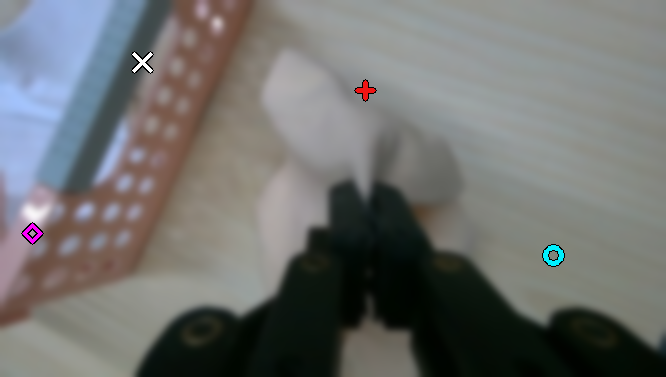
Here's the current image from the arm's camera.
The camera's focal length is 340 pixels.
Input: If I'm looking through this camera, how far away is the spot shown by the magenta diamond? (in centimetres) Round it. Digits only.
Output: 11
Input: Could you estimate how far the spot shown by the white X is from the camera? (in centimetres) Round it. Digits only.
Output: 12
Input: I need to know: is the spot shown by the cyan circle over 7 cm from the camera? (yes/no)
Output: Yes.
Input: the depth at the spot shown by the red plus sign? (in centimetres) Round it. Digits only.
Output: 18
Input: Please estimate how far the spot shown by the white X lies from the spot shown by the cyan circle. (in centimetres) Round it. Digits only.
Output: 20
